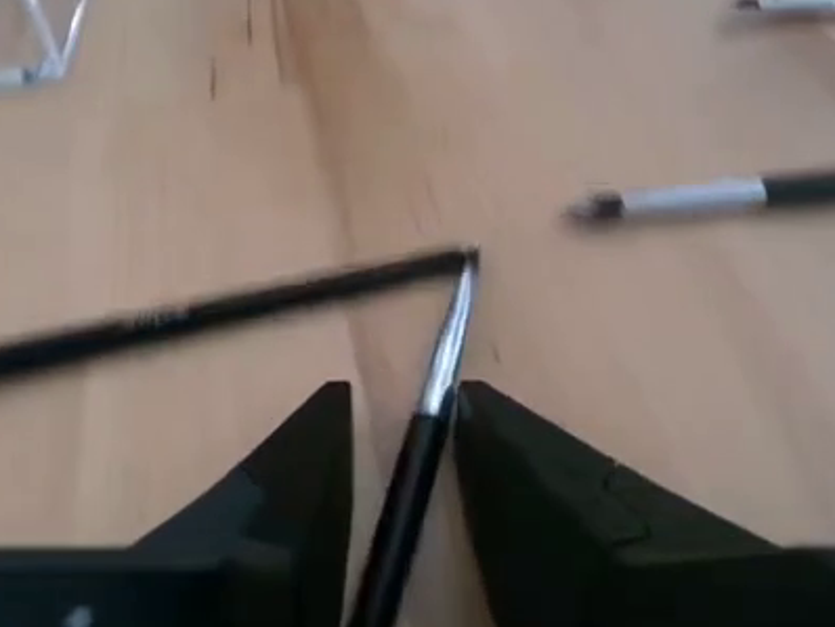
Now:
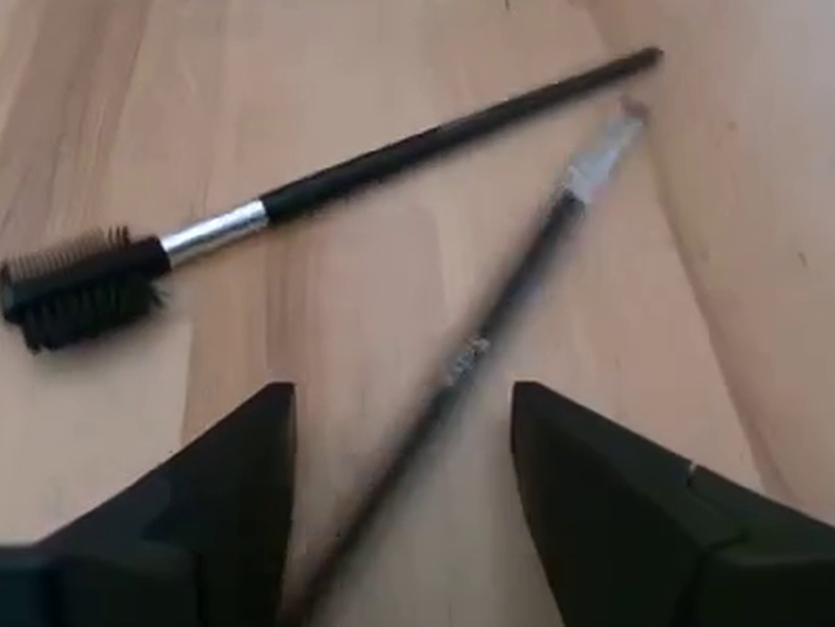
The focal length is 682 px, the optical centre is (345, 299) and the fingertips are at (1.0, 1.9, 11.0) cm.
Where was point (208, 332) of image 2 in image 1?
out of view
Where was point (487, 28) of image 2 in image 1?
[190, 124]
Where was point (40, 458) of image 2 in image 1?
out of view
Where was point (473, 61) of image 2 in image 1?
[168, 170]
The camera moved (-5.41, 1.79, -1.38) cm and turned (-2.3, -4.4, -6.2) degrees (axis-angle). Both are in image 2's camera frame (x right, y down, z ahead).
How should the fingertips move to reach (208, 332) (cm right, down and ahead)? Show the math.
Same point in image 1: out of view, so can't triangulate
Depth ≈ 12.1 cm
Right of the camera = (x - centre x) · depth / focal length = (208 - 345) · 12.1 / 682 = -2.4 cm
Down from the camera = (y - centre y) · depth / focal length = (332 - 299) · 12.1 / 682 = 0.6 cm
Offset = (right, down, depth) - fingertips = (-2.4, 0.6, 12.1) - (1.0, 1.9, 11.0) = (-3.4, -1.3, 1.1) cm
Would the fingertips close on that exact spot? no
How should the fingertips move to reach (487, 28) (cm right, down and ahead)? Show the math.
Same point in image 1: (190, 124)
Lens distortion: small
Corrected for the turn = (190, 124) rotated by (2.3, 4.4, 6.2) degrees = (264, 84)
Parallax in x = 264 - 487 = -223 px
Pixels from centre = 264 - 345 = -81 px
Depth = (focal length · move right - pixels from centre · move ahead) / parallax = (682 · (-5.41) - (-81) · (-1.38)) / (-223) = (-3689.62 - 111.78) / (-223) = -3801.4 / (-223) = 17.0 cm
Right of the camera = (x - centre x) · depth / focal length = (487 - 345) · 17.0 / 682 = 3.5 cm
Down from the camera = (y - centre y) · depth / focal length = (28 - 299) · 17.0 / 682 = -6.8 cm
Offset = (right, down, depth) - fingertips = (3.5, -6.8, 17.0) - (1.0, 1.9, 11.0) = (2.5, -8.7, 6.0) cm
Would the fingertips close on that exact spot? no
